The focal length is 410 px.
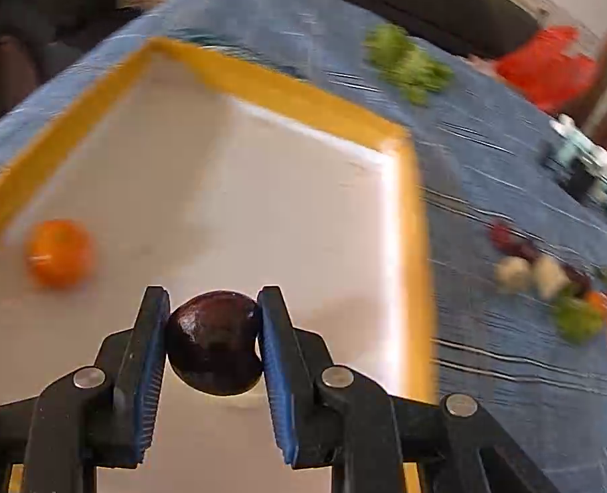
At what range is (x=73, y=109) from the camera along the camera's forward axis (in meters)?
0.213

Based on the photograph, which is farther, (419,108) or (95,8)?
(95,8)

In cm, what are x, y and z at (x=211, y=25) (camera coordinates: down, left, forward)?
(-25.2, 9.8, 41.4)

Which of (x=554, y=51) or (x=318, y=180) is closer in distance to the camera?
(x=318, y=180)

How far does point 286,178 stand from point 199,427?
0.190 m

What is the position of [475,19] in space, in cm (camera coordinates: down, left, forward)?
(-84.0, -72.9, 134.8)

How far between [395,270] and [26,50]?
4.175ft

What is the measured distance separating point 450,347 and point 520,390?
0.243ft

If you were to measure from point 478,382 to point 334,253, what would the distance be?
13.7cm

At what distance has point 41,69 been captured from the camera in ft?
3.223

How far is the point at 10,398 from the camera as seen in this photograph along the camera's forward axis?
0.460ft

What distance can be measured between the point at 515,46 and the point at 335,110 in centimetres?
154.0

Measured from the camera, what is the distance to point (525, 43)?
1.395 m

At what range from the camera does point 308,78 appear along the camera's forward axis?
420 mm

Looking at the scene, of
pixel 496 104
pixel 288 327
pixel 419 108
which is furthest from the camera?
pixel 496 104

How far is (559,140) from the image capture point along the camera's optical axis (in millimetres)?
648

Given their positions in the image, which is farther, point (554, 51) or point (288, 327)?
point (554, 51)

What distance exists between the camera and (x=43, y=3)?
0.848 metres

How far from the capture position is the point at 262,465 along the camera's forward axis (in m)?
0.174

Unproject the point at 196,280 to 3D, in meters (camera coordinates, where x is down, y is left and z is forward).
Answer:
(0.019, 0.059, 0.222)

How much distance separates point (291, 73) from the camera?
411 mm

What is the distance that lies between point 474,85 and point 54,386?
72.1cm

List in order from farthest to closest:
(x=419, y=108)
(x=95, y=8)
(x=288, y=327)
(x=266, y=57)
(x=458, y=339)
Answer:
(x=95, y=8) → (x=419, y=108) → (x=266, y=57) → (x=458, y=339) → (x=288, y=327)
